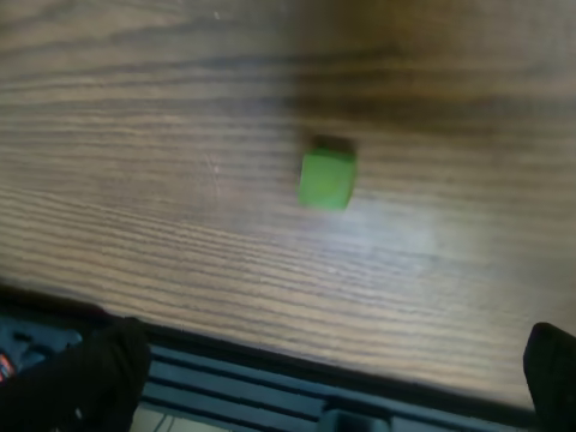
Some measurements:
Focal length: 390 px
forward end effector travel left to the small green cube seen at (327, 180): 11.3 cm
